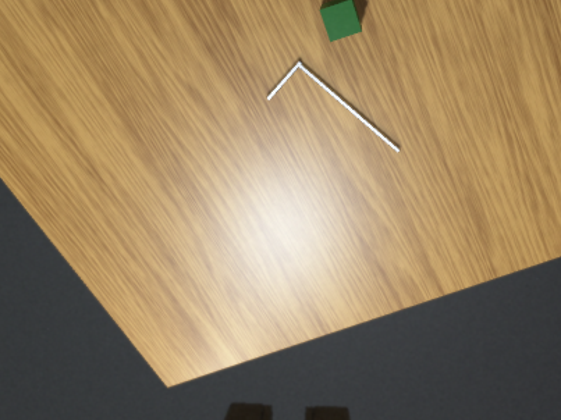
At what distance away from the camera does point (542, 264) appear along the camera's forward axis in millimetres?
1265

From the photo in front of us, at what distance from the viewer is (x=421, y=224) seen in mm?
374

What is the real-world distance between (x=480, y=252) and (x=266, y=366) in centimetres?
121.8

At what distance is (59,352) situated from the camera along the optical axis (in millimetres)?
1586

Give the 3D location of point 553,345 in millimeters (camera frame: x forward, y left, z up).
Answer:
(1375, -677, -336)

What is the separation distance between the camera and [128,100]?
35.6 cm

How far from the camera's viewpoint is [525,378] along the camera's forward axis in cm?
143.9

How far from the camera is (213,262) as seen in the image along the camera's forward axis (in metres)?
0.410

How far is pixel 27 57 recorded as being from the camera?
35.1 cm

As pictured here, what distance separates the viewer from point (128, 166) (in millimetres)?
380

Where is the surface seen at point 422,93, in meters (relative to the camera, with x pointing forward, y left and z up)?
(0.329, -0.085, 0.070)

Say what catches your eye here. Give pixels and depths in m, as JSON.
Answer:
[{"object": "hex key", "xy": [334, 95], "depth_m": 0.334}, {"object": "cube", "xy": [341, 18], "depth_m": 0.297}]

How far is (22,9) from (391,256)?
10.95 inches
